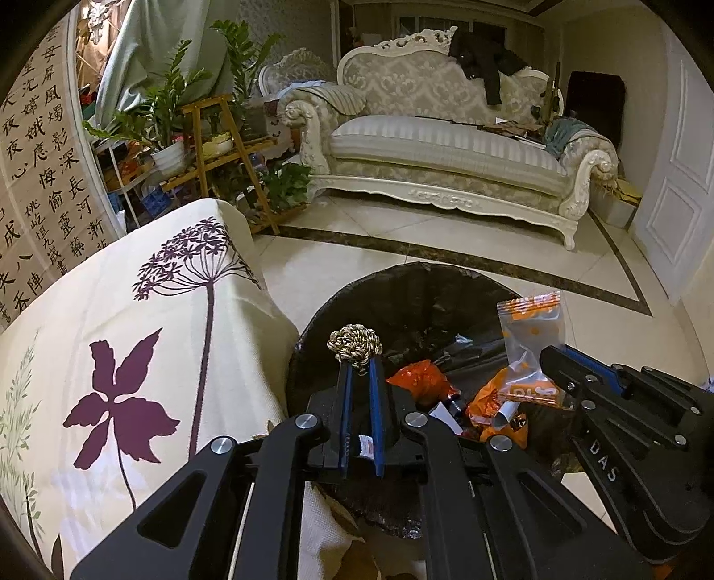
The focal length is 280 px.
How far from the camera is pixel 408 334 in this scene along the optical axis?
35.2 centimetres

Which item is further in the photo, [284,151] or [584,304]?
[284,151]

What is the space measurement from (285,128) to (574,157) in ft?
7.345

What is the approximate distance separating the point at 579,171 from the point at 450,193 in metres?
0.740

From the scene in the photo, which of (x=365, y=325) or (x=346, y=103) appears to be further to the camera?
(x=346, y=103)

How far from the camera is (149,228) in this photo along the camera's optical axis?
27.6cm

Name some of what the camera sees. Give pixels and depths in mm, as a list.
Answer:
- desk cloth (133, 357): 145 mm

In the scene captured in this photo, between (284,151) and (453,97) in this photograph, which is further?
(284,151)

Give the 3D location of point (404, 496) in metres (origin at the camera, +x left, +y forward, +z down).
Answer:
(-0.035, 0.176, 0.157)

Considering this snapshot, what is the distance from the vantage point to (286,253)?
1238 mm

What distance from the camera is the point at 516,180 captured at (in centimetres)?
108.4

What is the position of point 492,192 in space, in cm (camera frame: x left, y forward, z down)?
(-67.9, 121.1, -54.8)

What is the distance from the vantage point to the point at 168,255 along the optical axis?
22.5cm

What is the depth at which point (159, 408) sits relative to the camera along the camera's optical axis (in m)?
0.121

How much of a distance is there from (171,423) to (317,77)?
3.712 meters

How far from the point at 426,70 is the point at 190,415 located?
2048 millimetres

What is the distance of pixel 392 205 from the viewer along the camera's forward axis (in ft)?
4.948

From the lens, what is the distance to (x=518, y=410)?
0.222m
